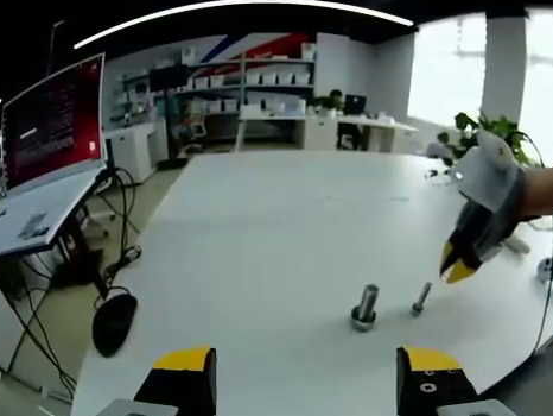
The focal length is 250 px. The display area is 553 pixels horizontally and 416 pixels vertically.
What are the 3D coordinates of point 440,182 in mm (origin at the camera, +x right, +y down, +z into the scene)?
(673, -126, 881)

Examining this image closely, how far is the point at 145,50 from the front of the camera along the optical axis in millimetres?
4398

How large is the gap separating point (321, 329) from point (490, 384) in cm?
26.7

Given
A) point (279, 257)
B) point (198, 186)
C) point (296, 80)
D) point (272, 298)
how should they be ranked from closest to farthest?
point (272, 298) < point (279, 257) < point (198, 186) < point (296, 80)

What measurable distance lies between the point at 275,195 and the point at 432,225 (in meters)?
0.439

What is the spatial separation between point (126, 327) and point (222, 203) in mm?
429

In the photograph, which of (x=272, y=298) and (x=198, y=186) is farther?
(x=198, y=186)

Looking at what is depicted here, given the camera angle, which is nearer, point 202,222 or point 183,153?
point 202,222

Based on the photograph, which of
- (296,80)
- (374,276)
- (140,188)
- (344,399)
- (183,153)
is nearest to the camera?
(344,399)

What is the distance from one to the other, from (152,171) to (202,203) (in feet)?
10.861

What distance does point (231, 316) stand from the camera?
0.334m

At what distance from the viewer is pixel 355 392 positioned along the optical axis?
22.0 centimetres

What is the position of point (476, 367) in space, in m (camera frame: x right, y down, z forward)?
(0.271, 0.211, 0.208)

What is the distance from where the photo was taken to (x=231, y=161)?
106.3cm

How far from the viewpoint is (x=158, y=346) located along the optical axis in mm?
280

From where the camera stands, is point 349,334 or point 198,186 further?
point 198,186

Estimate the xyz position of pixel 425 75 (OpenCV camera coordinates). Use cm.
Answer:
(238.2, -232.3, 325.3)

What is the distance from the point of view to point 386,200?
0.695 meters

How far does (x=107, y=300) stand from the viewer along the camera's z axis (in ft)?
1.155

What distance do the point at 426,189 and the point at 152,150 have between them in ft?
12.450

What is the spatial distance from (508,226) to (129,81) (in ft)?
21.101

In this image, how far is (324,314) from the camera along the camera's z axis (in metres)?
0.335

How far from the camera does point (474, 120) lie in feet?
2.474
